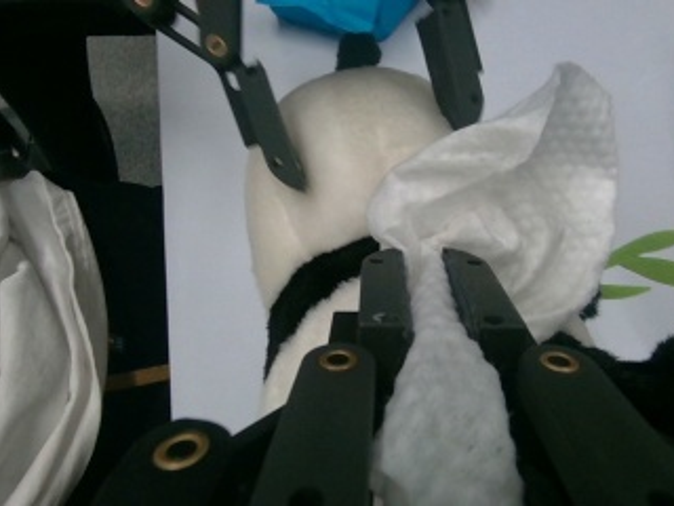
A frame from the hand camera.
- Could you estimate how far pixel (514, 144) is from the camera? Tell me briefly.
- The z-distance from the camera to pixel (514, 144) is 10.6 cm.
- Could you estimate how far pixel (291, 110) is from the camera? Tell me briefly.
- The z-distance from the camera to pixel (291, 110) is 17.0 cm.
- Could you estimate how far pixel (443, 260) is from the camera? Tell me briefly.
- The z-distance from the camera to pixel (443, 260) is 10.9 cm.
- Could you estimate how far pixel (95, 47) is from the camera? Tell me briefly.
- The z-distance from the camera to pixel (95, 47) is 166.4 cm.
